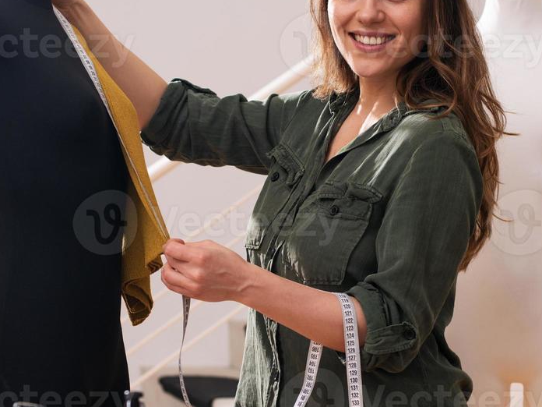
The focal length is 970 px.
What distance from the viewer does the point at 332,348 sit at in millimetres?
1470

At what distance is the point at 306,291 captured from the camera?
1.37 metres

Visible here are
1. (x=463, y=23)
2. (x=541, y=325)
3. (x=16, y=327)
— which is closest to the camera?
(x=16, y=327)

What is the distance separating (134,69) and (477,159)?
0.63m

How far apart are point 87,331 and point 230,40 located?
3.49m

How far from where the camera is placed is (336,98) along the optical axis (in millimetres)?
1771

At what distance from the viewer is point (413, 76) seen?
1.62 metres

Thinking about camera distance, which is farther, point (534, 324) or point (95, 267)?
point (534, 324)

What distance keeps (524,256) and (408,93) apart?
26.9 inches

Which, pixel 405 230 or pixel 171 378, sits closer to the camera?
pixel 405 230

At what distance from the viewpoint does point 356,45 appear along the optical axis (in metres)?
1.63

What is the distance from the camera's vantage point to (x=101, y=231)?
57.0 inches

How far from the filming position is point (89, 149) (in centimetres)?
145

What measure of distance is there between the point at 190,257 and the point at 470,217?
0.46m

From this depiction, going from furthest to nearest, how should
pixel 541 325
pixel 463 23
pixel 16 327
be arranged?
1. pixel 541 325
2. pixel 463 23
3. pixel 16 327

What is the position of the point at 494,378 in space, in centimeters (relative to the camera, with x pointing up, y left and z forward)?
(-39, -50, 214)

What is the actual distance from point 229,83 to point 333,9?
3126 millimetres

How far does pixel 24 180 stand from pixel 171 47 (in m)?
3.40

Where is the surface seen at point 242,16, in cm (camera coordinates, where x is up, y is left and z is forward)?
(90, 14, 476)

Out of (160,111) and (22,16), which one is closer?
(22,16)

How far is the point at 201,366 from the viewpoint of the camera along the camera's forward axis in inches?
187

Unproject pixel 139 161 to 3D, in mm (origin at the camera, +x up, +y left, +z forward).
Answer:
(63, 202, 1507)

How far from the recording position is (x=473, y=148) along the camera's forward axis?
1.51 meters
